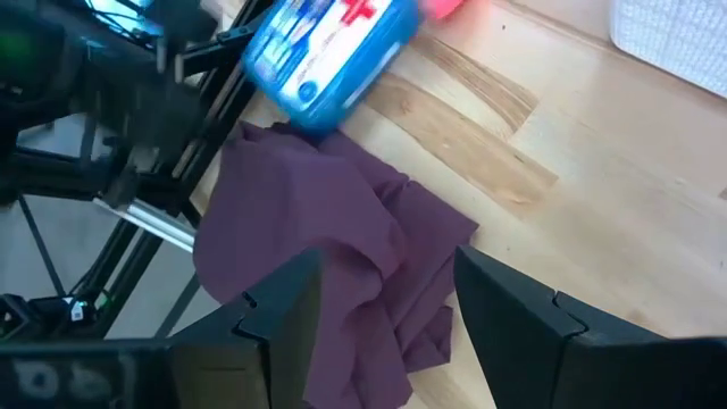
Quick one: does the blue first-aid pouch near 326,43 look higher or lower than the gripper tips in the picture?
higher
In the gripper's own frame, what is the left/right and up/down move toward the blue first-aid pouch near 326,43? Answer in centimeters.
4.4 centimeters to the left, 7.6 centimeters up
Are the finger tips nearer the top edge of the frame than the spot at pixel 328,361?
yes
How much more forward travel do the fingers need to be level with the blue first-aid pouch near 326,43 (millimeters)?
approx. 273 millimeters
